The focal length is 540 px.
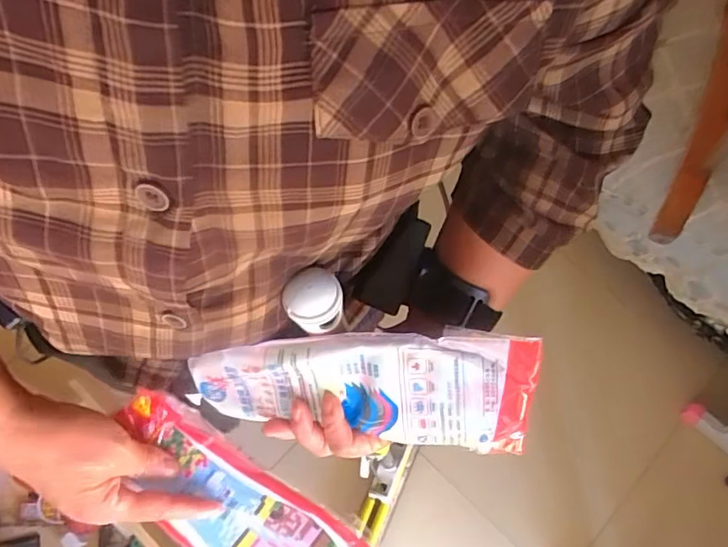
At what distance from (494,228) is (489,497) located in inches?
40.50

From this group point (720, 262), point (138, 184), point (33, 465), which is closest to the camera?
point (138, 184)

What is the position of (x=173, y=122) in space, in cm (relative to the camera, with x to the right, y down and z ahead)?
(-6.3, -5.0, 18.7)

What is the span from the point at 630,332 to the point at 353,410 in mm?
1533

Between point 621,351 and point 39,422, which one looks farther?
point 621,351

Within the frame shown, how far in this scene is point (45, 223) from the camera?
21.2 centimetres

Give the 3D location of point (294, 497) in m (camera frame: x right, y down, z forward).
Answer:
(-0.052, 0.166, 0.400)

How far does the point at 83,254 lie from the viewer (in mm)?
219

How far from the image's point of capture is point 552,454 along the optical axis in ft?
4.317

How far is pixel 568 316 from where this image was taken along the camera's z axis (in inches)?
69.20

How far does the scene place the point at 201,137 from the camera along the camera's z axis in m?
0.196

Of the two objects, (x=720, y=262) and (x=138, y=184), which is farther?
(x=720, y=262)

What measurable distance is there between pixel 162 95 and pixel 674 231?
96.7 centimetres

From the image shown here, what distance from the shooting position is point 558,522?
122.4 cm

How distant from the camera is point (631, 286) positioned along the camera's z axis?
169.8 cm

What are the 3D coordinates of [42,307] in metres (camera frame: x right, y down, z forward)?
(-0.160, 0.018, 0.278)

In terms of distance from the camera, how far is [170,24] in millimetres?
169

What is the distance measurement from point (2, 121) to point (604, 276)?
182.2 cm

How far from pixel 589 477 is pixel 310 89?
54.91 inches

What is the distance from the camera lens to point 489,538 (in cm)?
116.6

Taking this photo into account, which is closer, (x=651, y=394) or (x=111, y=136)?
(x=111, y=136)

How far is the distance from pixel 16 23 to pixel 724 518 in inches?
62.22

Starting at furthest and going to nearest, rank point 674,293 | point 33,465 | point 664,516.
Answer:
point 664,516 > point 674,293 > point 33,465
